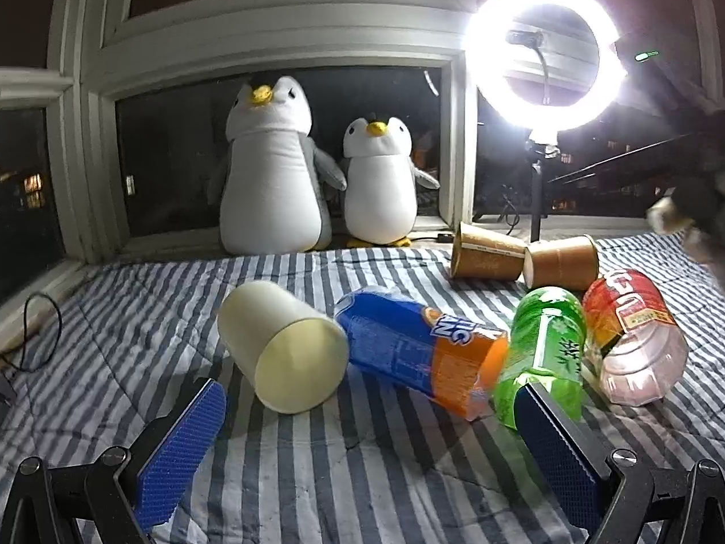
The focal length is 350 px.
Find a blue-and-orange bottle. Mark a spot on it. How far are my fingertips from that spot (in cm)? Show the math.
Where the fingertips would meet: pixel (369, 369), depth ≈ 13.1 cm
Blue-and-orange bottle: pixel (419, 351), depth ≈ 21.8 cm
Ahead = object depth - fingertip depth = 21.8 - 13.1 = 8.7 cm
Right of the fingertips ≈ 3.1 cm
Down from the fingertips ≈ 1.2 cm
Distance = sqrt(ahead^2 + right^2 + down^2) = sqrt(8.7^2 + 3.1^2 + 1.2^2) = 9.3 cm
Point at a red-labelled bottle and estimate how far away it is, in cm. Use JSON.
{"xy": [634, 345], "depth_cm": 20.0}
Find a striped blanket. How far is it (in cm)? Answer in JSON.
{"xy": [345, 504], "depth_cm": 16.3}
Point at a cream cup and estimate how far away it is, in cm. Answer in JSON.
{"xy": [283, 347], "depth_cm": 20.8}
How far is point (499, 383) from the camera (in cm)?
20.1
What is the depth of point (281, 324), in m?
0.209
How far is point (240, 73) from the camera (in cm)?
50.4
